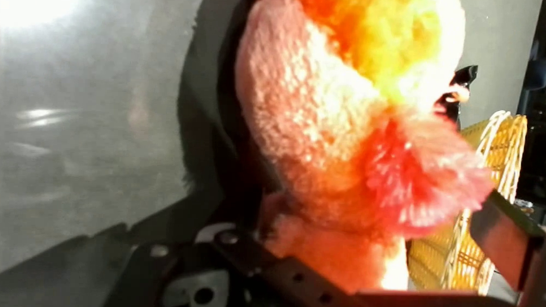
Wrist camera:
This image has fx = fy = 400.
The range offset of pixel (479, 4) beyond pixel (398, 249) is 10.2 in.
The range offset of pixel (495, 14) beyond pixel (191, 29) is 12.4 in.
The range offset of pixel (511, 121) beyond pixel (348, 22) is 9.1 in.
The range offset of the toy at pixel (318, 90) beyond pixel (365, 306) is 1.8 in.
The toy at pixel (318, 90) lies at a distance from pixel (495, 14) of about 17.1 in.
